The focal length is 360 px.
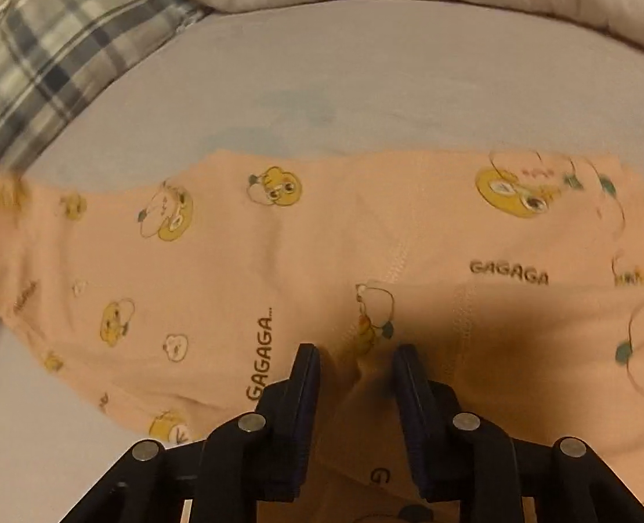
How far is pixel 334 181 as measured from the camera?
156mm

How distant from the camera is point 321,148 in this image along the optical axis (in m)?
0.182

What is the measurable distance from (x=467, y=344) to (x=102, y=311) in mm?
166

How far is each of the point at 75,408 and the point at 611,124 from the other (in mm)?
319

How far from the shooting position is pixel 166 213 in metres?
0.177

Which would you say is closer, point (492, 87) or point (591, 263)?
point (591, 263)

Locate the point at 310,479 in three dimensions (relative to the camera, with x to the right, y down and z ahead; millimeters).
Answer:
(-5, 66, 94)

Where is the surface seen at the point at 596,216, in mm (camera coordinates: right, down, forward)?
(109, -18, 111)

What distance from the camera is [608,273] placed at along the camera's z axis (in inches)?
3.89

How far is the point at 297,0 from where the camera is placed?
351 mm

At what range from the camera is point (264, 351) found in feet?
0.391

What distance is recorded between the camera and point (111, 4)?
0.347 metres

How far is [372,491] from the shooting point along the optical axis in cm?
8.7

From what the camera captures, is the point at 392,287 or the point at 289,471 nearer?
the point at 289,471

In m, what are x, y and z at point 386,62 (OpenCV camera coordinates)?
(0.043, -0.142, 0.223)

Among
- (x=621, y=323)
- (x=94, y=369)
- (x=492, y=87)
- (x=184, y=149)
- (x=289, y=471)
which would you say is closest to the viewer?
(x=289, y=471)

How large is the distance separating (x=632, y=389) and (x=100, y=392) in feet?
0.674

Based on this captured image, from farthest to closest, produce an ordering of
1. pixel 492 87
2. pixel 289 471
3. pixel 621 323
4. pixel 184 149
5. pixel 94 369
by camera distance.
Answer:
1. pixel 184 149
2. pixel 492 87
3. pixel 94 369
4. pixel 621 323
5. pixel 289 471

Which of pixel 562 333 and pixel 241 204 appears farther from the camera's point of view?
pixel 241 204

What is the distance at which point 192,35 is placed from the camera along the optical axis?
1.322 feet

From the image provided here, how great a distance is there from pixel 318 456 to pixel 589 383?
0.088 meters

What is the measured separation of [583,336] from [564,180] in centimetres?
7.0

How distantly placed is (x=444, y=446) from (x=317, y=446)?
0.148 feet
